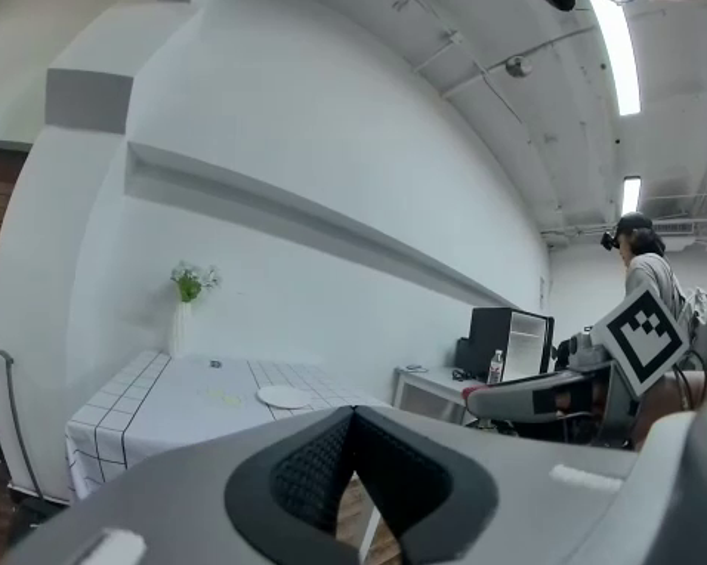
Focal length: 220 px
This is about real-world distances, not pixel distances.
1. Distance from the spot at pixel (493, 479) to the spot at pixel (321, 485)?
approx. 2.6 inches
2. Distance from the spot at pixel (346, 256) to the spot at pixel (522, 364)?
approx. 55.0 inches
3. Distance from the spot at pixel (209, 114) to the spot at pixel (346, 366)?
approx. 52.6 inches
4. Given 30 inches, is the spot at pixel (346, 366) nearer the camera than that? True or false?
false
